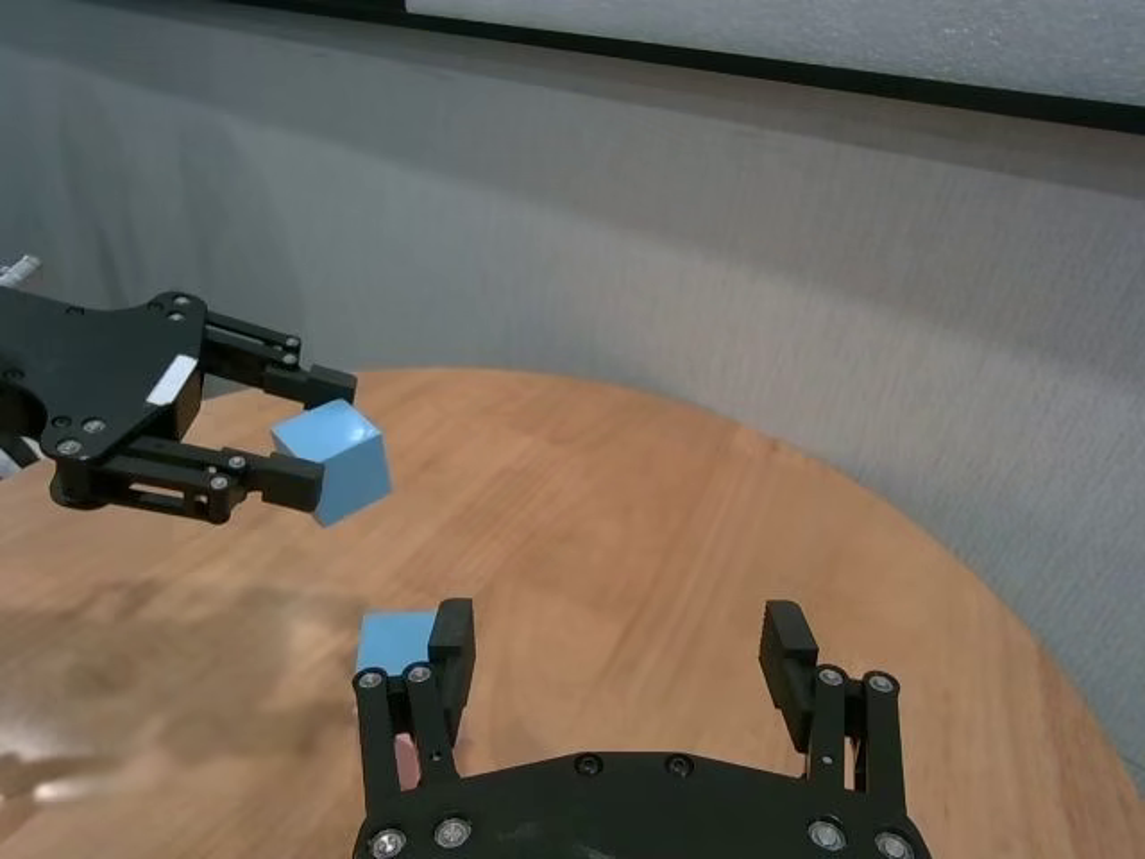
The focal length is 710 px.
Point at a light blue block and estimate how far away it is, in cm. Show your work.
Location: (331, 433)
Endpoints: (313, 409), (363, 506)
Size in pixels = sqrt((363 - 313)**2 + (506 - 409)**2) = 109 px
True size ~ 4.1 cm
Depth = focal length * true size / size in pixels = 710 * 4.1 / 109 = 26.7 cm
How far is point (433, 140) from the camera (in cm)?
65.0
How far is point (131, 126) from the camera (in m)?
1.04
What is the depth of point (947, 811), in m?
0.28
